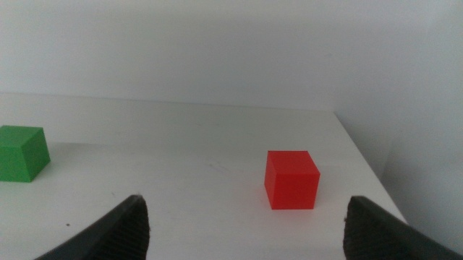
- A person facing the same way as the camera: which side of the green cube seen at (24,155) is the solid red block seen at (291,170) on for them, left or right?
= right
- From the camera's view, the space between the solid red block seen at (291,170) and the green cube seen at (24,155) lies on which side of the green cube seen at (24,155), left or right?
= right
